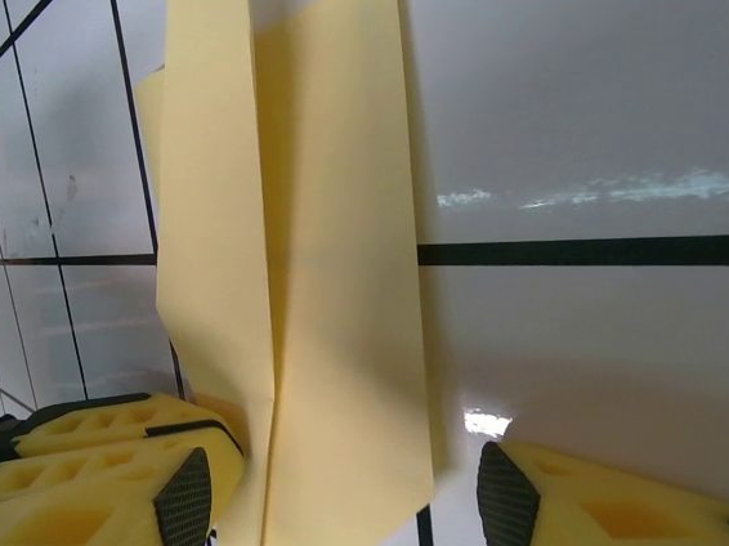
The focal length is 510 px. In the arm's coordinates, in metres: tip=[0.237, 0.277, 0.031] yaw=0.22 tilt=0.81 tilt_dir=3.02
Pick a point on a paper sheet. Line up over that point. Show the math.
Paper sheet: pixel (352, 474)
Going straight down, the gripper lands at: (408, 433)
Error right in the picture ≈ -0.016 m
Error up in the picture ≈ -0.017 m
Picture right, in the arm's axes = (cos(yaw), sin(yaw)) = (cos(0.22), sin(0.22)) = (0.976, 0.218)
Picture up, in the arm's axes = (-sin(yaw), cos(yaw)) = (-0.218, 0.976)
Move = error right × picture right + error up × picture up = -0.016 × (0.976, 0.218) + (-0.017) × (-0.218, 0.976) = (-0.012, -0.020) m
New position = tip + move = (0.237, 0.277) + (-0.012, -0.020) = (0.225, 0.257) m
Length of the move = √((-0.012)² + (-0.020)²) = 0.023 m
Lined up already (within 0.02 m)? 0.023 ≥ 0.02, so no
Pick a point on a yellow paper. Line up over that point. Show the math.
Yellow paper: pixel (211, 283)
Going straight down, the gripper lands at: (408, 433)
Error right in the picture ≈ -0.058 m
Error up in the picture ≈ 0.025 m
Picture right, in the arm's axes = (cos(yaw), sin(yaw)) = (cos(0.22), sin(0.22)) = (0.976, 0.218)
Picture up, in the arm's axes = (-sin(yaw), cos(yaw)) = (-0.218, 0.976)
Move = error right × picture right + error up × picture up = -0.058 × (0.976, 0.218) + 0.025 × (-0.218, 0.976) = (-0.062, 0.012) m
New position = tip + move = (0.237, 0.277) + (-0.062, 0.012) = (0.175, 0.289) m
Length of the move = √((-0.062)² + 0.012²) = 0.063 m
Lined up already (within 0.02 m)? 0.063 ≥ 0.02, so no
